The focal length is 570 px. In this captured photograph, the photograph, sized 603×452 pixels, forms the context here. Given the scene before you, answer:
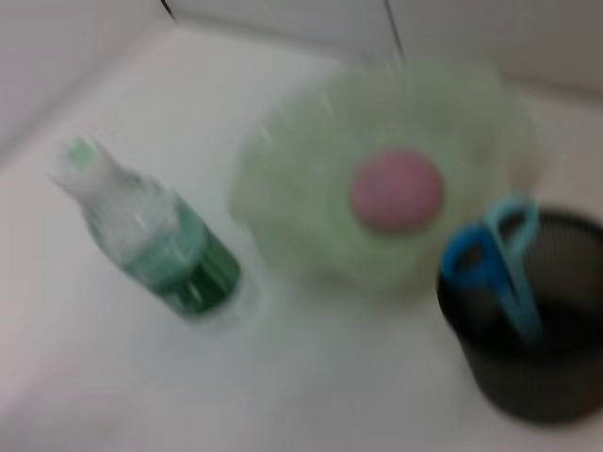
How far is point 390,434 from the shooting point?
32.5 cm

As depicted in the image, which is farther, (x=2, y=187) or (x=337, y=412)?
(x=2, y=187)

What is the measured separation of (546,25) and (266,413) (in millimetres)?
332

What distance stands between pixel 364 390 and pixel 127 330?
0.653ft

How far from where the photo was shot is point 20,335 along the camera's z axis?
476 mm

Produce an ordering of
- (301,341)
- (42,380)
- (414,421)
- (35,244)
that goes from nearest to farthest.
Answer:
(414,421) < (301,341) < (42,380) < (35,244)

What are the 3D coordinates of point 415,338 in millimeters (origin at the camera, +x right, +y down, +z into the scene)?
(66, 68, 350)

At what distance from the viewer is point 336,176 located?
0.444 metres

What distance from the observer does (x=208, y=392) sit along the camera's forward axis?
38.9 centimetres

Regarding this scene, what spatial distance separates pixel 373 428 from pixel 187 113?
0.367 meters

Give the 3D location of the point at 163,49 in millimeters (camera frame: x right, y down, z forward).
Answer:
(-163, -201, 650)

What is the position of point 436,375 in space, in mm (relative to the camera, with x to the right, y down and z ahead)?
(75, 86, 333)

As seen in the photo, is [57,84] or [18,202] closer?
[18,202]

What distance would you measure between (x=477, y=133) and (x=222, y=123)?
24.1 centimetres

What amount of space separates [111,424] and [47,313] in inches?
5.05

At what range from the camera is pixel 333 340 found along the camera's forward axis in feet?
1.213

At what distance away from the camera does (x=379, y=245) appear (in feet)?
1.312

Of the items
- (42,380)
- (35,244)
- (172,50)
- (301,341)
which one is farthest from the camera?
(172,50)

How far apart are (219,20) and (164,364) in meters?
0.408

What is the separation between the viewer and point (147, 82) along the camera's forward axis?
0.625m

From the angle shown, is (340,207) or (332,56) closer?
(340,207)

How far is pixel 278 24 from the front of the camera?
0.609m

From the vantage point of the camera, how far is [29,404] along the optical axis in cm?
43.5
